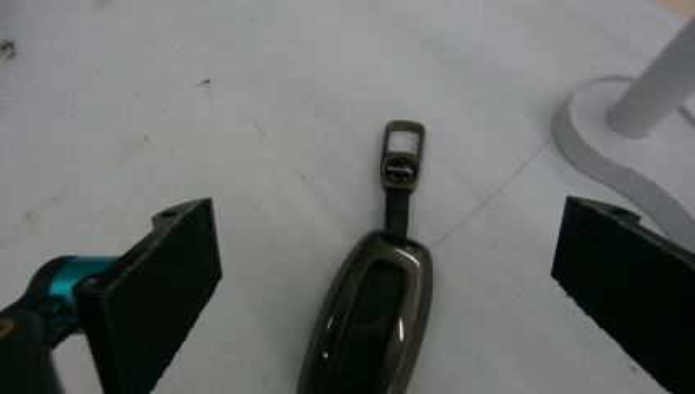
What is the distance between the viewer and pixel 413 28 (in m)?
0.23

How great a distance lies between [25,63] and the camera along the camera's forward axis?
0.24 m

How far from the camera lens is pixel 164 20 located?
9.77 inches

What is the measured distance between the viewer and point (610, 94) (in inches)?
7.10

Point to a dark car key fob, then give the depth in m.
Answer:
(372, 320), 0.139 m

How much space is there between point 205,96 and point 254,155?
0.184 feet

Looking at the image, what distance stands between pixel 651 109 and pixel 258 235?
186mm

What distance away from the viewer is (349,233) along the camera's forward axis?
0.554 ft

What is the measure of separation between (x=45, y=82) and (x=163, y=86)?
8.2 centimetres

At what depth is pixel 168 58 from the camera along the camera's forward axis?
9.07 inches

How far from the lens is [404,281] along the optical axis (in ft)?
0.47

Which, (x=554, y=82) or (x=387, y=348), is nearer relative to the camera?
(x=387, y=348)

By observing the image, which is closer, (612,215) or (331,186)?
(612,215)

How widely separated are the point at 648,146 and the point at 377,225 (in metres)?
0.13

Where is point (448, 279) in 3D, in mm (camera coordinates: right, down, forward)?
(45, 37, 158)

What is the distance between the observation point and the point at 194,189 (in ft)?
0.60

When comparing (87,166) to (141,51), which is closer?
(87,166)

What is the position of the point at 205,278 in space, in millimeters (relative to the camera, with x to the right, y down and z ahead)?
(-34, 20, 85)
